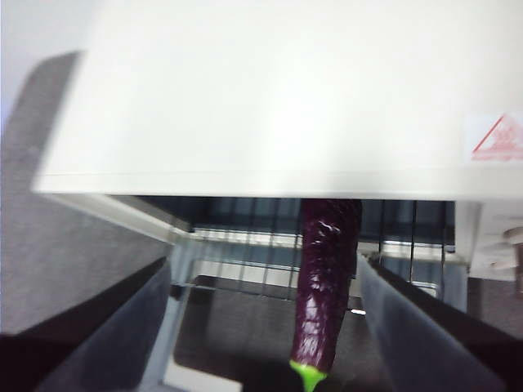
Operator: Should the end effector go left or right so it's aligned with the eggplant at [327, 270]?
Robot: right
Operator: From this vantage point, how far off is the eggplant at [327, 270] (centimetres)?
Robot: 25.2
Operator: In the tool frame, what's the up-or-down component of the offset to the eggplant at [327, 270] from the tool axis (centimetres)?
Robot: down by 6.7
